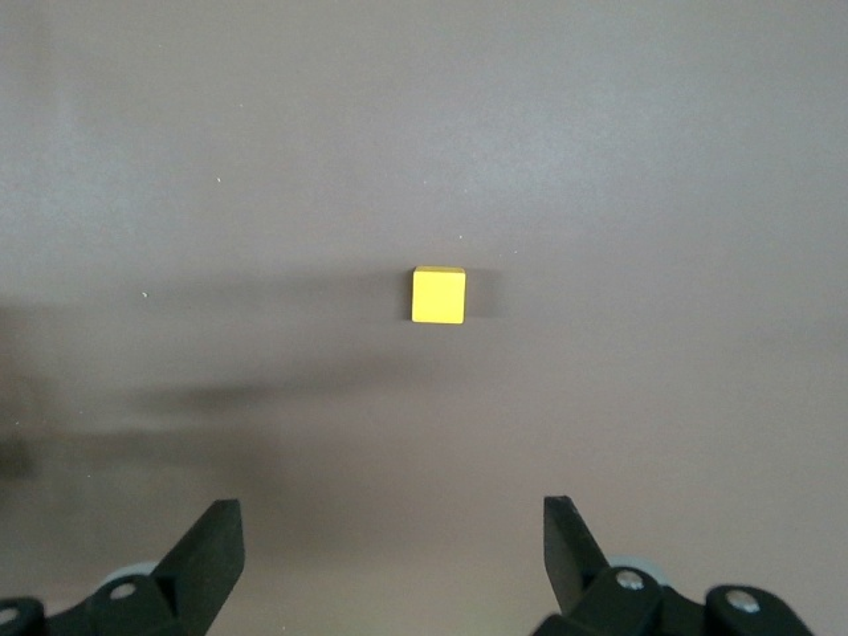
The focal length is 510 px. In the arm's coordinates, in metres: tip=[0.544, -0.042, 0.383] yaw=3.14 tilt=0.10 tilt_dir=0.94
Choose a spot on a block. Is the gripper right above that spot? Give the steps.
Block: at (437, 285)
Spot straight below the gripper: (433, 312)
Error right in the image ≈ 0.004 m
Error up in the image ≈ 0.026 m
Image right, in the arm's axes = (cos(yaw), sin(yaw)) = (cos(3.14), sin(3.14)) = (-1.000, 0.002)
Image up, in the arm's axes = (-sin(yaw), cos(yaw)) = (-0.002, -1.000)
Move = error right × image right + error up × image up = 0.004 × (-1.000, 0.002) + 0.026 × (-0.002, -1.000) = (-0.004, -0.026) m
Target = tip + move = (0.544, -0.042) + (-0.004, -0.026) = (0.540, -0.068) m
Distance to move = √((-0.004)² + (-0.026)²) = 0.026 m
Lined up (within 0.02 m)? 0.026 ≥ 0.02, so no
